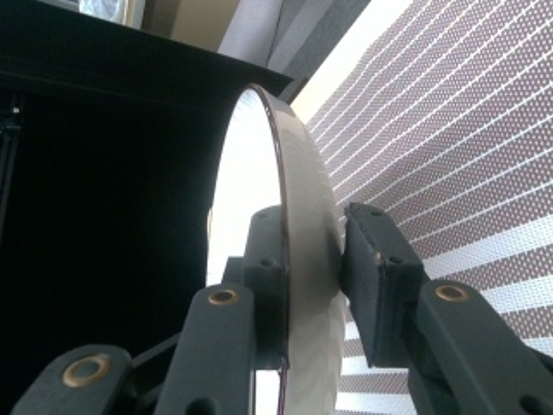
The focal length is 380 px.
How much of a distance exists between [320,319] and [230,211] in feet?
0.480

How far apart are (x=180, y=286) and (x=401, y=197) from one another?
1288 mm

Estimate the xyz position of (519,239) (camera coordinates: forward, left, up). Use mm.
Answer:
(162, -106, -14)

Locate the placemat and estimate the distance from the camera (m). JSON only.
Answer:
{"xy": [521, 130], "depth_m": 0.165}

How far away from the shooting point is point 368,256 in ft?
0.267

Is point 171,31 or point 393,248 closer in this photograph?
point 393,248

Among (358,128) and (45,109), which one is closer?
(358,128)

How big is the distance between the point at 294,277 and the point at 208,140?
56.72 inches

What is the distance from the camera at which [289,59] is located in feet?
5.863

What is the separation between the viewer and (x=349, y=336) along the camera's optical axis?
0.860 ft

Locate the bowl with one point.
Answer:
(258, 182)

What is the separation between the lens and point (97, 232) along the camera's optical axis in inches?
50.85

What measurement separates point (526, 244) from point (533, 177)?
0.029 meters

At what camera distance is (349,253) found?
0.314 feet

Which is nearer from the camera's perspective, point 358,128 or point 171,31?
point 358,128

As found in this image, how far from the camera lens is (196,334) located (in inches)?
2.38

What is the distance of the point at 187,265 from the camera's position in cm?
142.5

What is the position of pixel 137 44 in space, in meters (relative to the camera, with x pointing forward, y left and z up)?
(1.252, 0.462, 0.544)

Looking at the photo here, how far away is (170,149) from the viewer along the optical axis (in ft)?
4.709
